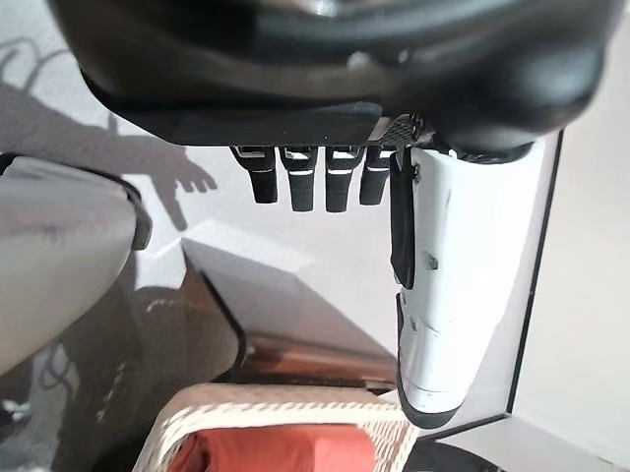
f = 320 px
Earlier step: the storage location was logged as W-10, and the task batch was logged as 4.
When you look at this picture and think about how far things are from the camera, which would you say is nearer, the surface at (205, 173) or the spot at (295, 354)?
Answer:
spot at (295, 354)
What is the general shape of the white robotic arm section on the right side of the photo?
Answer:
It is roughly cylindrical and elongated.
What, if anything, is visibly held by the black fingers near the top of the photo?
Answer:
Nothing visible
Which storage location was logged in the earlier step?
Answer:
W-10
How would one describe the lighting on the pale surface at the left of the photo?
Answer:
Bright, with distinct shadows
